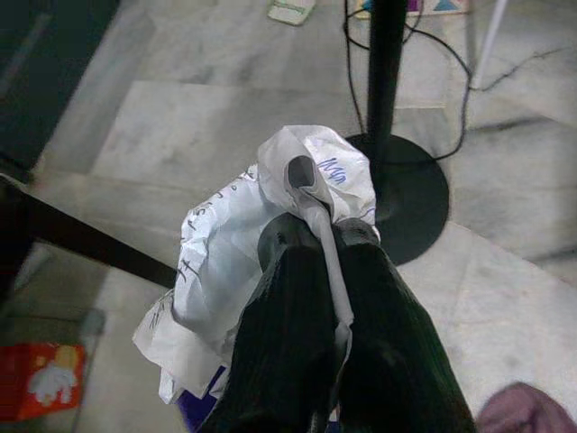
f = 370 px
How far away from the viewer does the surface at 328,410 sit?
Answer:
63mm
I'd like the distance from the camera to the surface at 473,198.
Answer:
698mm
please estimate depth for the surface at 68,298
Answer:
780mm
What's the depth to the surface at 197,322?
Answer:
103mm
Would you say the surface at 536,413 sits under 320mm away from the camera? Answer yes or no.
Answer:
no
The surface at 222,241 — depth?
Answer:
109mm
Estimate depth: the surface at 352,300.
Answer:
64mm
